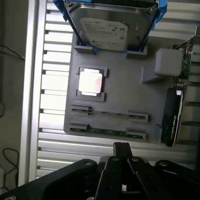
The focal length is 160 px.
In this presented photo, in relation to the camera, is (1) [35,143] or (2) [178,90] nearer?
(2) [178,90]

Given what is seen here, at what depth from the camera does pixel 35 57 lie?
34.1 centimetres

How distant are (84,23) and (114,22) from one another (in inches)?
1.56

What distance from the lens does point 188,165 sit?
0.318 metres

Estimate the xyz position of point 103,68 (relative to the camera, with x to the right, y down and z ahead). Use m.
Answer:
(0.006, -0.059, 0.309)

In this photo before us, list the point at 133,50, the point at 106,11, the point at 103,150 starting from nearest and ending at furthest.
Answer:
the point at 106,11, the point at 133,50, the point at 103,150

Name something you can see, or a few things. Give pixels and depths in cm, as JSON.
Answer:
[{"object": "ram", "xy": [108, 132], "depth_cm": 32.3}, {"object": "square processor chip", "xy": [89, 81], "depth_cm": 30.9}, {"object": "grey holder tray", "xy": [141, 100], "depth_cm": 31.5}]

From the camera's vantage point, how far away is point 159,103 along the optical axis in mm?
313

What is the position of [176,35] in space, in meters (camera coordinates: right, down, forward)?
(0.149, -0.127, 0.313)

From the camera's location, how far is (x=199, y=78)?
1.025ft

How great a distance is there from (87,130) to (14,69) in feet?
3.704

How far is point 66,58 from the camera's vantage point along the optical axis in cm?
33.3

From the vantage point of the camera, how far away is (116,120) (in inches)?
12.63

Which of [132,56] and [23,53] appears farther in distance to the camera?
[23,53]

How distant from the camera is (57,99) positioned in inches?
13.30

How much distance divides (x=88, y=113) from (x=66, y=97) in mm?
58

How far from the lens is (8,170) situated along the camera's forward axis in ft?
4.175

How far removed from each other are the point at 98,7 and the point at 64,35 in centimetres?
17.8
